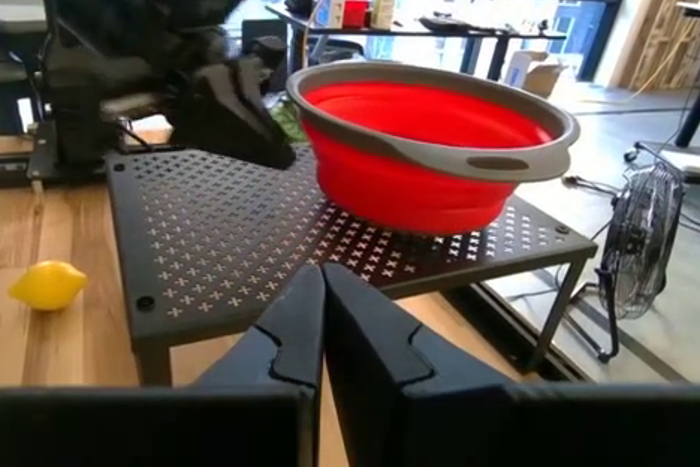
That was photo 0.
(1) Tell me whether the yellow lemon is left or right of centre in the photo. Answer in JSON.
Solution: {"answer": "left"}
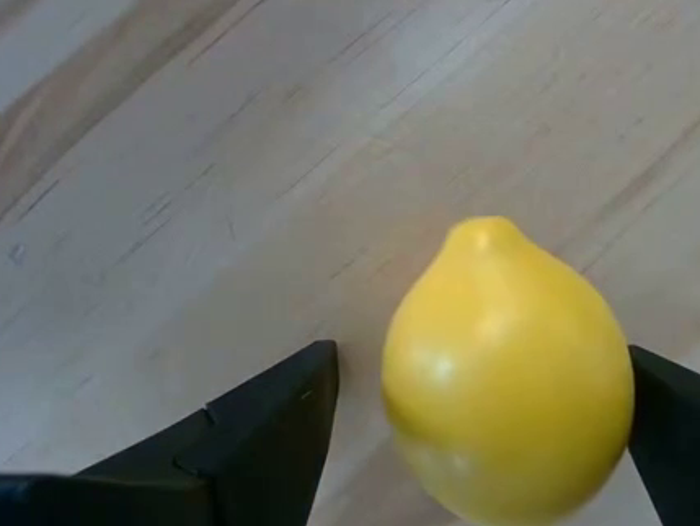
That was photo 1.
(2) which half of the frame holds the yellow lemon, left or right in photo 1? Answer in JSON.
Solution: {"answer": "right"}
